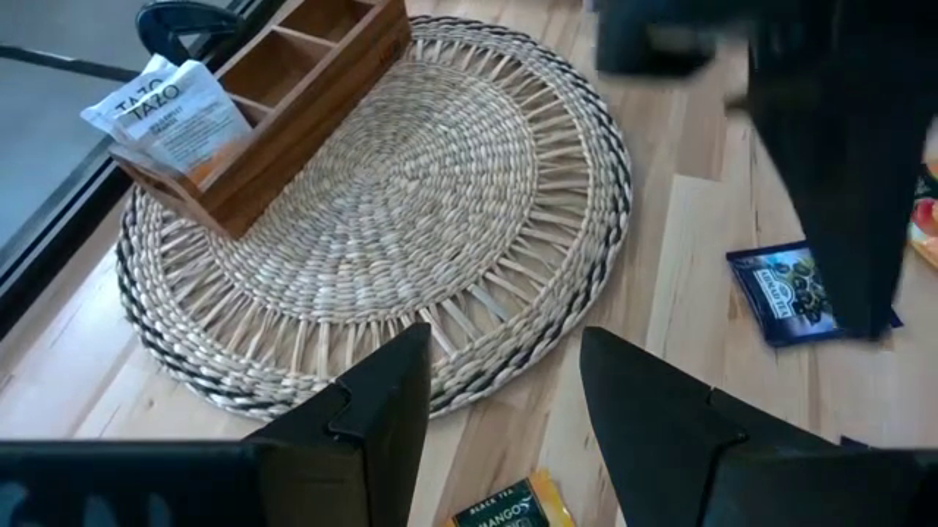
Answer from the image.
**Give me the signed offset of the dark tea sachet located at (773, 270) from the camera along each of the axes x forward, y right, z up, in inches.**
(11.5, 7.4, -0.1)

